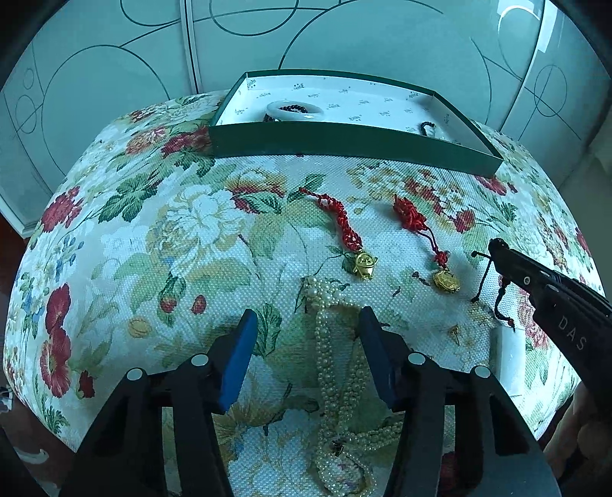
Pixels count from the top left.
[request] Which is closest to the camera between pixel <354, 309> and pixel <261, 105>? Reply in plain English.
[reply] Closer: pixel <354, 309>
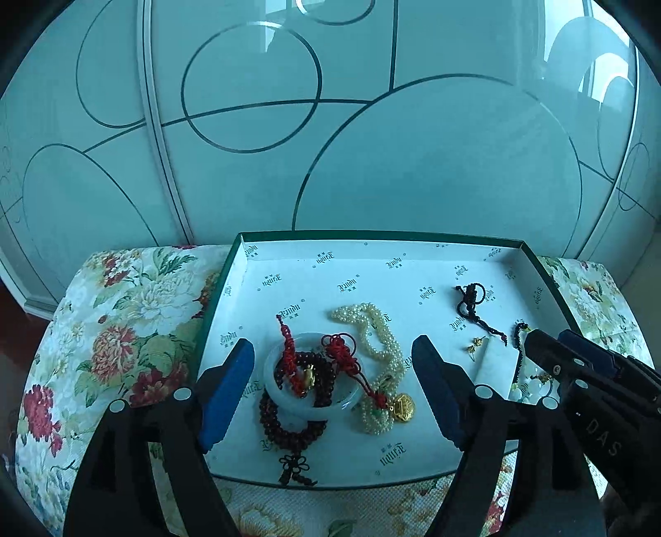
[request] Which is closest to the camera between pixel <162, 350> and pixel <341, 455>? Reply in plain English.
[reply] Closer: pixel <341, 455>
